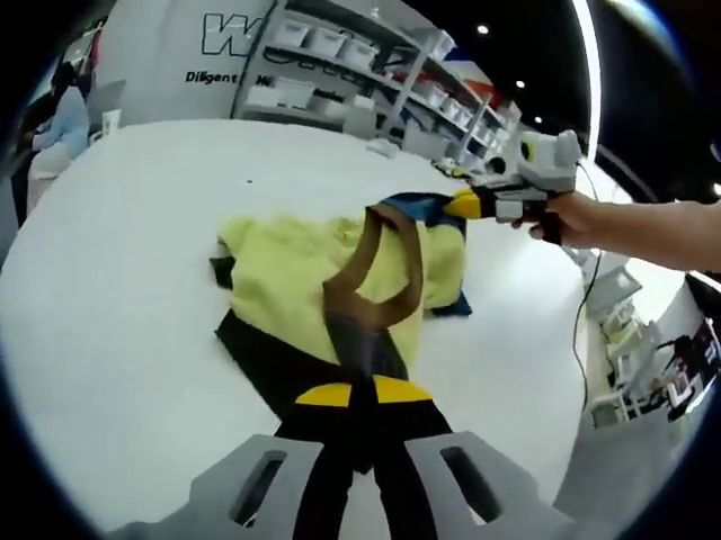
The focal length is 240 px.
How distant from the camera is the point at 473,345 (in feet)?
0.78

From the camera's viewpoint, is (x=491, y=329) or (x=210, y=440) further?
(x=491, y=329)

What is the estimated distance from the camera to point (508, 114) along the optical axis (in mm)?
3377

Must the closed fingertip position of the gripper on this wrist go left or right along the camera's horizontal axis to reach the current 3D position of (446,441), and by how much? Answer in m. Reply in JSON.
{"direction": "right", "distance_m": 0.027}

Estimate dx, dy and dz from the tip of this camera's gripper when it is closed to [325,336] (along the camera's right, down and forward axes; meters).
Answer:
(-0.023, -0.007, 0.021)

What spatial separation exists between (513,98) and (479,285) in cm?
560.6

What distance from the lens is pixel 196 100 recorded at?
1374 mm

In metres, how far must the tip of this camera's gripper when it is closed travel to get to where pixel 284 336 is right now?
0.05

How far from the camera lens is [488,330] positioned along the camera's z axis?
268 mm

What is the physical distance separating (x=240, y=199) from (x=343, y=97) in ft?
8.92

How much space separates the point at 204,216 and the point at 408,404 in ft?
0.92

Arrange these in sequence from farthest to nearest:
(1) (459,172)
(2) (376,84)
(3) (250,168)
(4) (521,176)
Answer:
(2) (376,84)
(1) (459,172)
(3) (250,168)
(4) (521,176)

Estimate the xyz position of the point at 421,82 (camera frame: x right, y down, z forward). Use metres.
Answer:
(0.705, -2.306, 2.236)

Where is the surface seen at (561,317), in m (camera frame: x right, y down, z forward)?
(0.453, 0.113, 0.404)

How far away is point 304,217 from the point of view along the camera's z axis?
1.002ft

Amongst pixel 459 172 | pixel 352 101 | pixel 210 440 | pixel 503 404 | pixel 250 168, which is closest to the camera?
pixel 210 440

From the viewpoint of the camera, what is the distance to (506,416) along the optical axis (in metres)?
0.17

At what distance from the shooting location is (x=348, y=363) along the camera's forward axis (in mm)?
120

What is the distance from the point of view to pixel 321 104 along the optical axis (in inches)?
75.76

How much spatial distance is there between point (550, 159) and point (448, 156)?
11.965 ft

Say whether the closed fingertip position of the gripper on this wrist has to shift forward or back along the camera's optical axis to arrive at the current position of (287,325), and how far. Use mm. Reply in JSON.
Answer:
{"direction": "forward", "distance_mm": 21}

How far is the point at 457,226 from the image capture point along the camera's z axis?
0.26 m

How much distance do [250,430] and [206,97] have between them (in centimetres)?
257.0

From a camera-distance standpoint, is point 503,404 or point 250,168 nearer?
point 503,404

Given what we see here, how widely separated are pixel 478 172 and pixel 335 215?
1.24m

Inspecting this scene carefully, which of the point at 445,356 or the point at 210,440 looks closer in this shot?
the point at 210,440

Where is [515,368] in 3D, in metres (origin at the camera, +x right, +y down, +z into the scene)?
(0.183, 0.122, 0.231)
